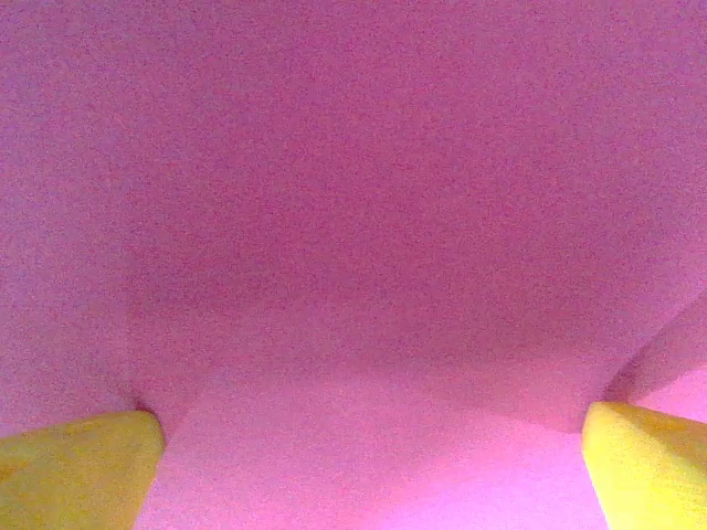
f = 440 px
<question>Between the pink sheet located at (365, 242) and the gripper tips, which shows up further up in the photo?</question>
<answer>The pink sheet located at (365, 242).</answer>
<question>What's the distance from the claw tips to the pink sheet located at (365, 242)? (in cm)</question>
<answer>4.4 cm.</answer>
